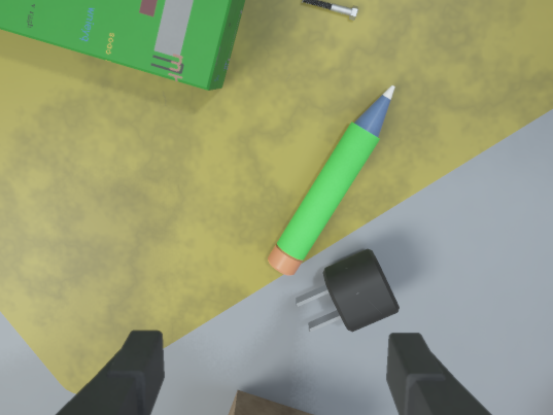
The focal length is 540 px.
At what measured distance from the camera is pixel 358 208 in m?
0.231

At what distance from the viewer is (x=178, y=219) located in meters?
0.233

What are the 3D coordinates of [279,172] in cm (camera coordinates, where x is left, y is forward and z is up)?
(-0.1, 22.8, 1.5)

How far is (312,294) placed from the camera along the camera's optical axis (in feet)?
0.742

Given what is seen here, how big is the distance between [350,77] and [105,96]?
0.331 feet

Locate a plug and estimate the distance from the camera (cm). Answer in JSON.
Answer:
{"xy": [354, 292], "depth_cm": 21.2}

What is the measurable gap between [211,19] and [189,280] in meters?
0.117

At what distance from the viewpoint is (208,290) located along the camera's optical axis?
241 millimetres

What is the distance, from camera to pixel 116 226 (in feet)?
0.767

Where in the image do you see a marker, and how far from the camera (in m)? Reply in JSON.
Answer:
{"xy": [330, 187], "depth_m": 0.215}

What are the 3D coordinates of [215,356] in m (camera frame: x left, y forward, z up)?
(0.028, 0.249, -0.069)

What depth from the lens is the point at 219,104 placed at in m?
0.221

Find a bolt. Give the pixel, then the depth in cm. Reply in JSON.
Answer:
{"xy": [333, 7], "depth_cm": 20.9}

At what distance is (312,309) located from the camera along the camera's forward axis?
0.243 m

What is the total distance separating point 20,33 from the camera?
17.2 cm

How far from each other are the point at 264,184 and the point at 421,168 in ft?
0.219

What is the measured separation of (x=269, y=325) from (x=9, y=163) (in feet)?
0.438
